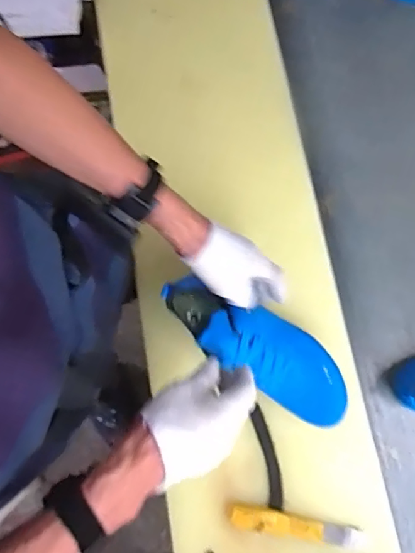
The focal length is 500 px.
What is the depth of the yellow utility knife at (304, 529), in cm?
59.6
